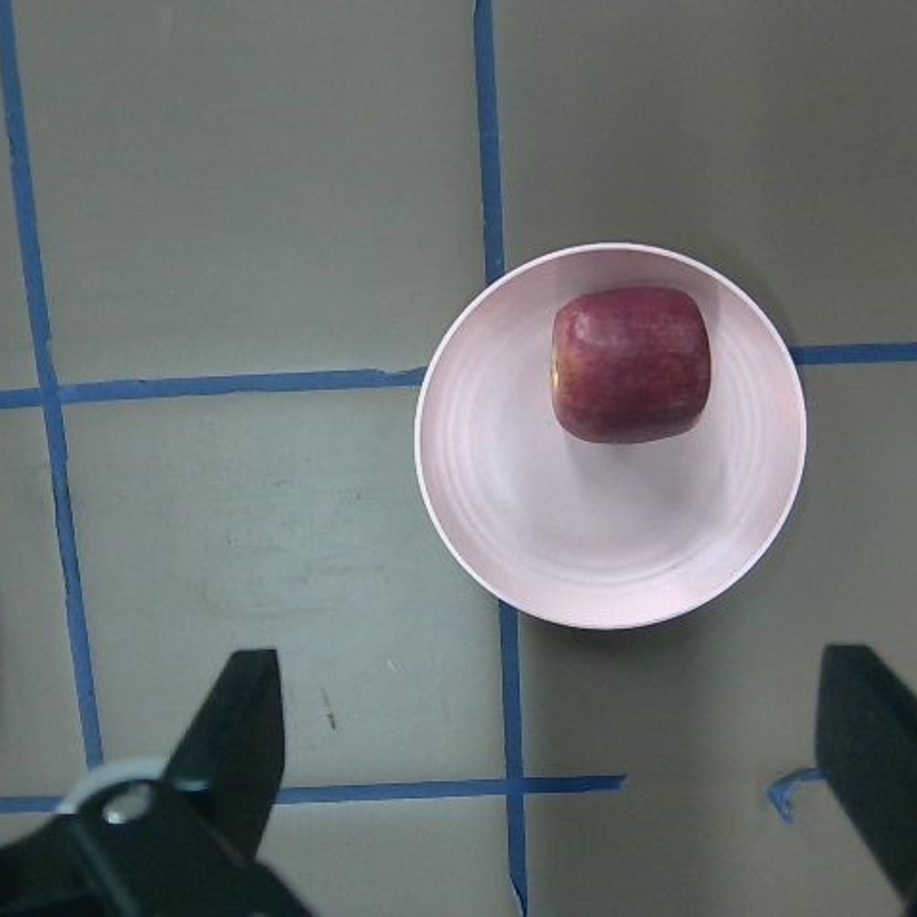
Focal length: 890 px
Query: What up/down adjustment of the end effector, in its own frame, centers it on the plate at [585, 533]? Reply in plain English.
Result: The up/down move of the end effector in its own frame that lines it up with the plate at [585, 533] is 68 mm down.
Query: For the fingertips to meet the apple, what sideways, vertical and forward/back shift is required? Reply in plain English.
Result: Go 47 mm to the right, 37 mm up and 240 mm forward.
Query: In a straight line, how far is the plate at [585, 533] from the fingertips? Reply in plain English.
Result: Roughly 321 mm.
